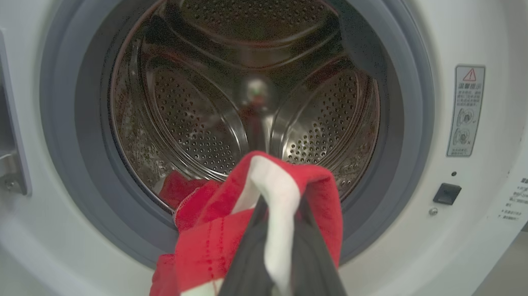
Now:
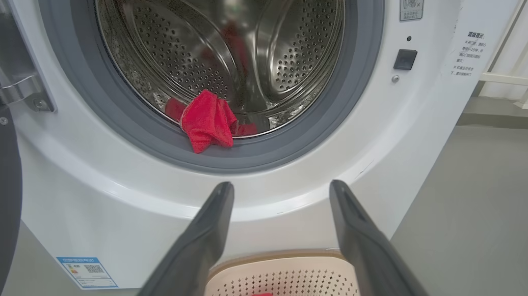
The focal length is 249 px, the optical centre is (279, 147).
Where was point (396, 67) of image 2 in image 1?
[436, 200]
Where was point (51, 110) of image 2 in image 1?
[24, 192]
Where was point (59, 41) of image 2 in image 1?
[53, 122]
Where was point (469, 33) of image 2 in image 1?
[522, 179]
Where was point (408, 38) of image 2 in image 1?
[453, 174]
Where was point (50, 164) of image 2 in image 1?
[5, 252]
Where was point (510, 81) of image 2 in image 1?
hidden
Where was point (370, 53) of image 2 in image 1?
[411, 183]
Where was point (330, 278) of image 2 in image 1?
out of view
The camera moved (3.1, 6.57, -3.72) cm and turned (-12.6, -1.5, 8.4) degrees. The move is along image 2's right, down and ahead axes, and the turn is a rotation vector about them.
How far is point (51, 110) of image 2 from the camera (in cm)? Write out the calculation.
Match in image 1: (24, 192)
Lens distortion: too large to triangulate
Depth ≈ 25.9 cm
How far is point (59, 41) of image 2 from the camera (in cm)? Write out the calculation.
Match in image 1: (53, 122)
Lens distortion: too large to triangulate
Depth ≈ 22.3 cm
